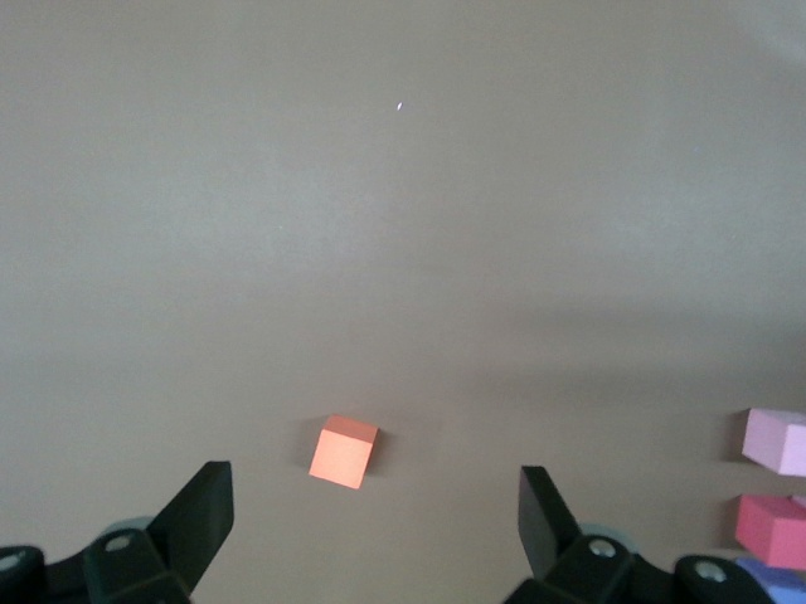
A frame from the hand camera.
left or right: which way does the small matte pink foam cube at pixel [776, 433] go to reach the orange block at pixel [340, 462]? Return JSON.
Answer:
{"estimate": "left"}
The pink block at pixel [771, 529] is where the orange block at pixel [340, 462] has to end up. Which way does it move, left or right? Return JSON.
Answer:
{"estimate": "right"}
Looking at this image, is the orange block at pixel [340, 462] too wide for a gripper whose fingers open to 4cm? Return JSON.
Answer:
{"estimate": true}
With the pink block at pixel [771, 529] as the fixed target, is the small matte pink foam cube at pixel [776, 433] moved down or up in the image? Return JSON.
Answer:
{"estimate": "down"}
